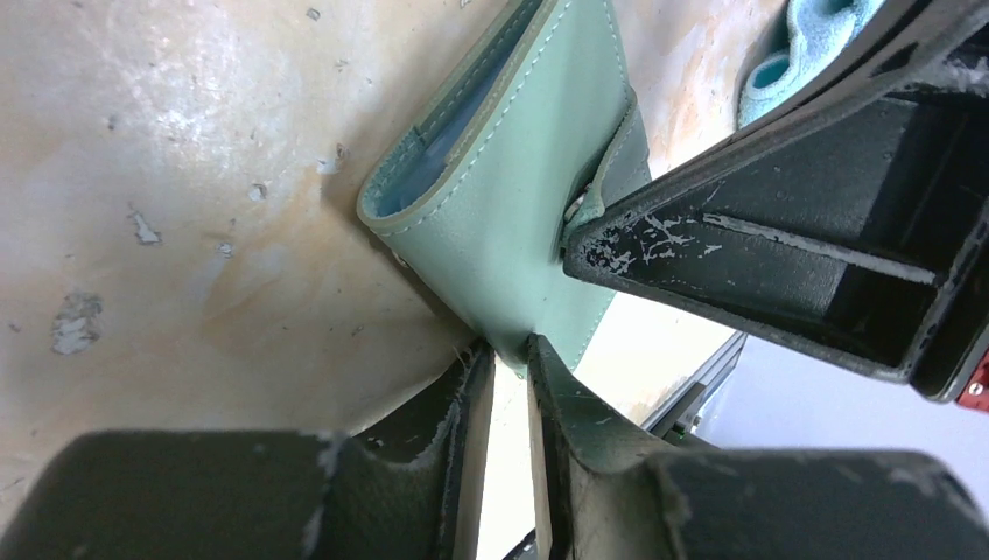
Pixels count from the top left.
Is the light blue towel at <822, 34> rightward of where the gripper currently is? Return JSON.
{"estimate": true}
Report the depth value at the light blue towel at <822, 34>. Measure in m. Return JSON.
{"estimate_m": 0.253}
